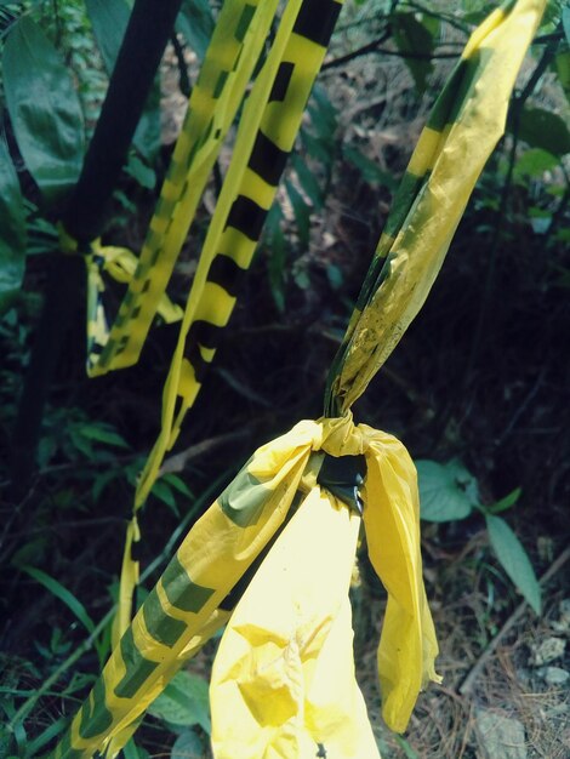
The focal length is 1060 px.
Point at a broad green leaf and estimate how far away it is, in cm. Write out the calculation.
Position in the image: (514, 559)
Edges: (489, 514), (540, 611)
Apparent size = √((540 − 489)² + (611 − 514)²) = 110 px
Actual size ≈ 9.9 cm
Distance from the camera = focal length × actual size ÷ apparent size = 1060 × 9.9 ÷ 110 = 95.4 cm
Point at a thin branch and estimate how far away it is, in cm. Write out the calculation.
Position in the image: (198, 451)
Edges: (159, 471), (245, 429)
Apparent size = √((245 − 159)² + (471 − 429)²) = 96 px
Actual size ≈ 9.1 cm
Distance from the camera = focal length × actual size ÷ apparent size = 1060 × 9.1 ÷ 96 = 100.5 cm
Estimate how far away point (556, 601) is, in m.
0.983
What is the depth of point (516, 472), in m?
1.093
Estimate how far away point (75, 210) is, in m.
0.827
